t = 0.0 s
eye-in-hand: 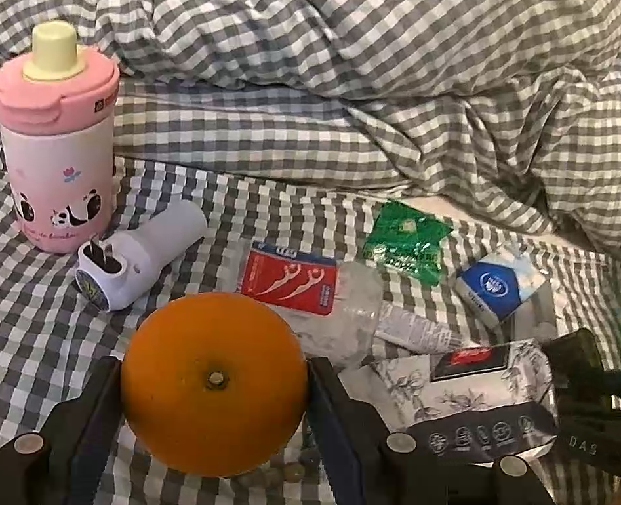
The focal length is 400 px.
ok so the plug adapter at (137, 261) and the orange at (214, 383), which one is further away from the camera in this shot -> plug adapter
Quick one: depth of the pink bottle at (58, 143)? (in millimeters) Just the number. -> 196
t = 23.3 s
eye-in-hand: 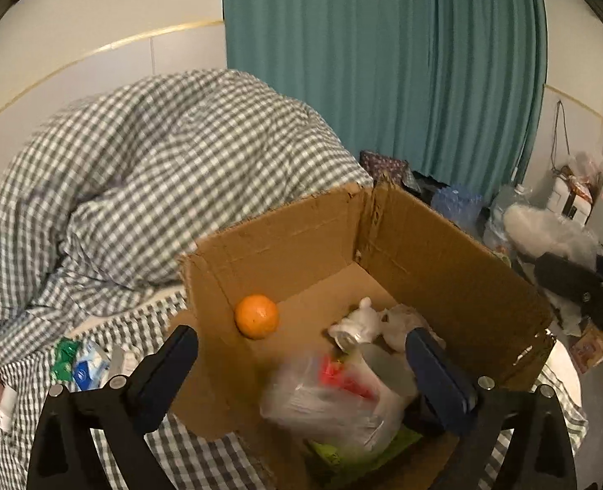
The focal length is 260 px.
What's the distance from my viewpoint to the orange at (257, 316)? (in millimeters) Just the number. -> 293
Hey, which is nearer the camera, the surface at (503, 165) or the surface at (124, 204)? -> surface at (124, 204)
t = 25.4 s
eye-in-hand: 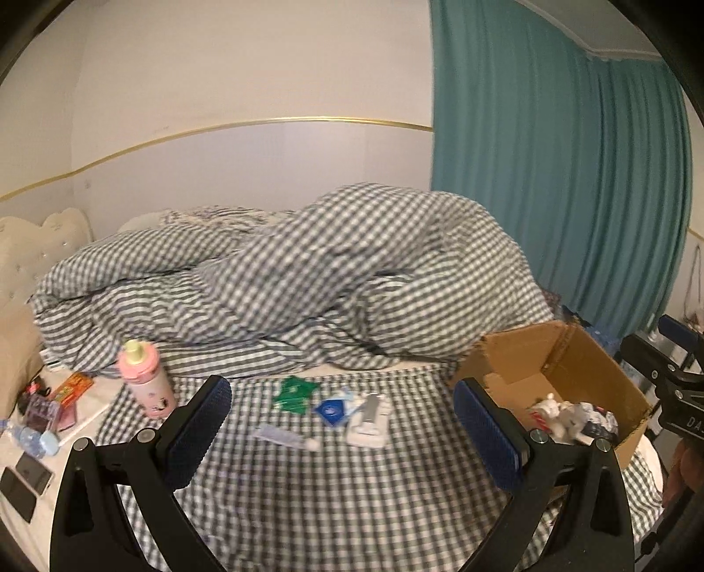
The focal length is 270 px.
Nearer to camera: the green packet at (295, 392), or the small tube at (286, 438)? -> small tube
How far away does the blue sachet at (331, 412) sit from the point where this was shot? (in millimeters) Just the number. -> 424
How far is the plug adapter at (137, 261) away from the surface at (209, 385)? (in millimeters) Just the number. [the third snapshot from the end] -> 160
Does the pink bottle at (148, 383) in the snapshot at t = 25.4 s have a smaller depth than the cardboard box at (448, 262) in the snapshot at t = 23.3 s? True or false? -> False.
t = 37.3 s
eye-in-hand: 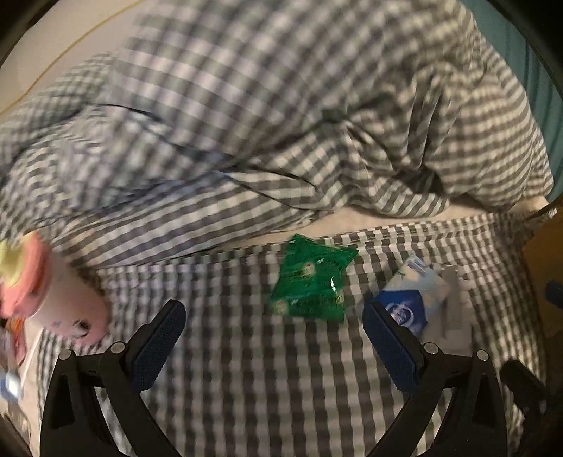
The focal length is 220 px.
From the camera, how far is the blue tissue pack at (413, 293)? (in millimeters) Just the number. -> 147
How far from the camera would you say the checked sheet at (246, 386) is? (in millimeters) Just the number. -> 148
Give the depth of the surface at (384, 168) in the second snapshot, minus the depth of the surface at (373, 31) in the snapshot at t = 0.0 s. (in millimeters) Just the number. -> 1470
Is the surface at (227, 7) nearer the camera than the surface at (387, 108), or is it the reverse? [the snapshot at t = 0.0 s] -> surface at (227, 7)
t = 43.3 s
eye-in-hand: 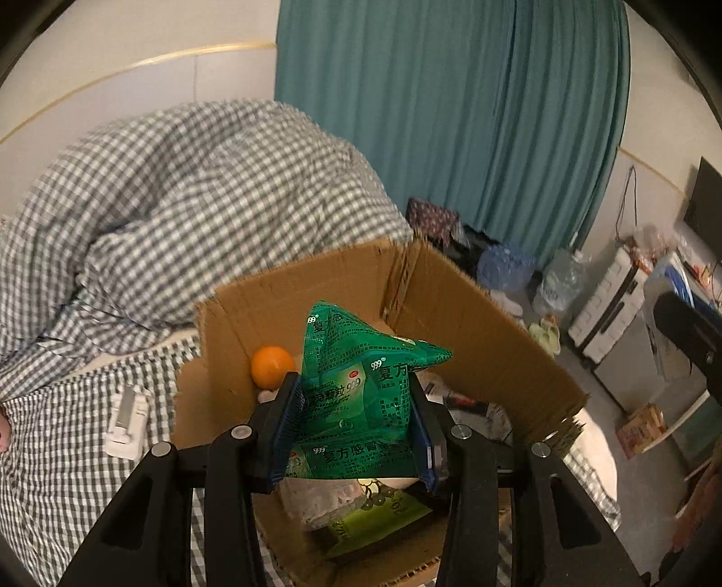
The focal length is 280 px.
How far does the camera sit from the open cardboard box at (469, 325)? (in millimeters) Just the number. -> 276
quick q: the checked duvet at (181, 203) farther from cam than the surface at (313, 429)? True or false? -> True.
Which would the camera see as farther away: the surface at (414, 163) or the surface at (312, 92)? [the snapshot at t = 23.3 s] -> surface at (414, 163)
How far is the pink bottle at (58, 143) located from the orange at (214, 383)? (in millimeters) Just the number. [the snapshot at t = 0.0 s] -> 187
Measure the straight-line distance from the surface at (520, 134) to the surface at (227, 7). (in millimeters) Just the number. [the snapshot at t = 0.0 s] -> 306
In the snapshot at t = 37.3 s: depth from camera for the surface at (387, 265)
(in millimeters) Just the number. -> 195
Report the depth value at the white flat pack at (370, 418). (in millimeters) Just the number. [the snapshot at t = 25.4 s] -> 418
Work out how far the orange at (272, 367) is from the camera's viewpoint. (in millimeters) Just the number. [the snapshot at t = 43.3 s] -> 305
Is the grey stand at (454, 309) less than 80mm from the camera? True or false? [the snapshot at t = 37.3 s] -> False.
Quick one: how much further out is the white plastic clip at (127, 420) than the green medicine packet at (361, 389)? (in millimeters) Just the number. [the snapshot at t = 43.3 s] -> 156
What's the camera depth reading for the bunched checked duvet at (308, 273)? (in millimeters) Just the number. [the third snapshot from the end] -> 435
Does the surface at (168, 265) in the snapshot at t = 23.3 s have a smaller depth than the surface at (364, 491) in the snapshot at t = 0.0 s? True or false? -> False.
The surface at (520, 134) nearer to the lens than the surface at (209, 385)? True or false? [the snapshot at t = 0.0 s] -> False.
